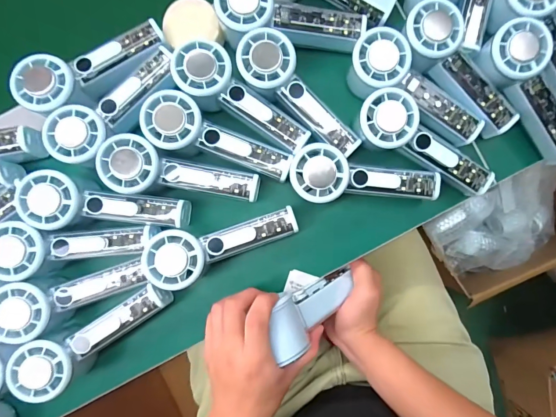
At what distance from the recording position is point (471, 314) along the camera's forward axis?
1048 mm

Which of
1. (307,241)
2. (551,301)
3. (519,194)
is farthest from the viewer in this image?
(551,301)

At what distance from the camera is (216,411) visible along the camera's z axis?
323mm

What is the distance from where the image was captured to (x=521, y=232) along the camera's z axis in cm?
67.0

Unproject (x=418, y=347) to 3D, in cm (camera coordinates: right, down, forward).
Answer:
(19.6, 19.2, 44.1)

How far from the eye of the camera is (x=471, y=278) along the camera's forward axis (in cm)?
80.8

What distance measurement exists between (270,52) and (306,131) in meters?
0.084

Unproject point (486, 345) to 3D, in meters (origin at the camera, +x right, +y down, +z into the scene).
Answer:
(0.683, 0.449, 1.024)

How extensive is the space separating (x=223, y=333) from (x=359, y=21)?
343 millimetres

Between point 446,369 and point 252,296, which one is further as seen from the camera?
point 446,369

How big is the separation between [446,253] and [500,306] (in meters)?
0.528

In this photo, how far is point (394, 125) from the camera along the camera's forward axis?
31.2 cm

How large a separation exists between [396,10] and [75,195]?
0.395 meters

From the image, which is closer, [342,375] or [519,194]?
[342,375]

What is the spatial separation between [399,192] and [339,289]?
13.5 centimetres

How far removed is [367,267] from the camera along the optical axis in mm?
379

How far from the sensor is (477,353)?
434 millimetres

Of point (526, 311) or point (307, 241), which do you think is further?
point (526, 311)

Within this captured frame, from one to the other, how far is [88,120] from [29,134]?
3.33 inches

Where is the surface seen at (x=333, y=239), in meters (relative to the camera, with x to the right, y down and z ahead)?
(0.064, 0.036, 0.372)

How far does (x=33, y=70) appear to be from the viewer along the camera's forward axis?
1.143 ft

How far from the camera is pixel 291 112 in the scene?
1.142 feet

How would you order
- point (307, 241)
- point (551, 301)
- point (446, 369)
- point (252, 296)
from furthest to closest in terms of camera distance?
1. point (551, 301)
2. point (446, 369)
3. point (307, 241)
4. point (252, 296)
